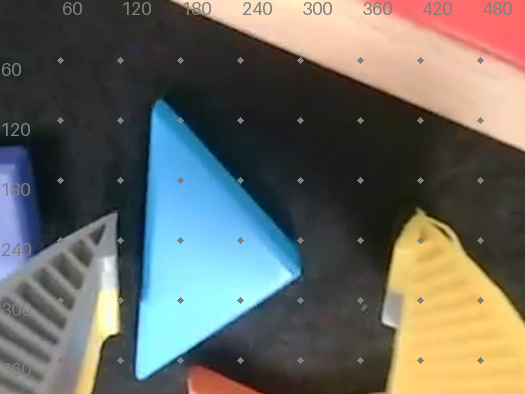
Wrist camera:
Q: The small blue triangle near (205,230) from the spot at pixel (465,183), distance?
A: ~42 millimeters
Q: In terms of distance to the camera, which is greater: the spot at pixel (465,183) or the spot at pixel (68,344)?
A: the spot at pixel (465,183)
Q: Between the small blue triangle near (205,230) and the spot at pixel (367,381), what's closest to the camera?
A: the small blue triangle near (205,230)
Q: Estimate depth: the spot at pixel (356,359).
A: ~138 millimeters
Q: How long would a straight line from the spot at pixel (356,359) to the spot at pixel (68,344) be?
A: ~58 millimeters
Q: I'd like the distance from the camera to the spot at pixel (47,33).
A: ~104 millimeters
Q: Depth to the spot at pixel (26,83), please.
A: ~107 millimeters
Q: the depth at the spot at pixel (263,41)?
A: ~109 millimeters
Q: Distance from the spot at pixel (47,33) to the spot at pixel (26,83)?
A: ~9 millimeters
